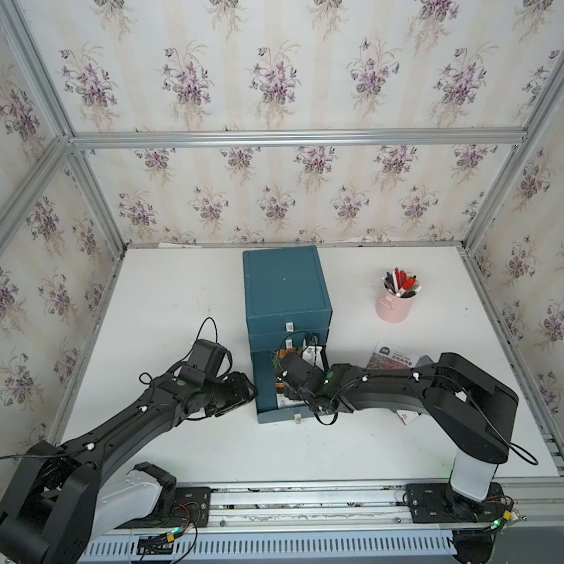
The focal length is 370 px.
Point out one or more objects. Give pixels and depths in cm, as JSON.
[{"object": "pink pen cup", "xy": [393, 308], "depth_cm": 97.3}, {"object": "red and black pens", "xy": [397, 281], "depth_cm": 100.1}, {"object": "aluminium front rail frame", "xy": [304, 521], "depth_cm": 73.6}]
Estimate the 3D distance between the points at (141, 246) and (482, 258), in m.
1.144
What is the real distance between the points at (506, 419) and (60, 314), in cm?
99.0
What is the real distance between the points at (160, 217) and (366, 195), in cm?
65.5
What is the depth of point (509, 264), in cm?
108.5
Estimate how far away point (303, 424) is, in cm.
85.3
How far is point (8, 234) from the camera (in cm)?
71.7
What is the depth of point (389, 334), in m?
1.018
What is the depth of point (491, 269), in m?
1.174
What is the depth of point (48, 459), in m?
0.423
